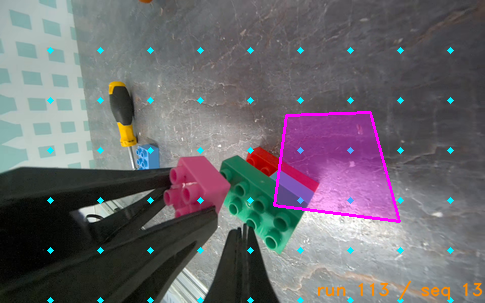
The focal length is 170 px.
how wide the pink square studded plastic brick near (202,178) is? 4 cm
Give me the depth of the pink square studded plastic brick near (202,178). 10 cm
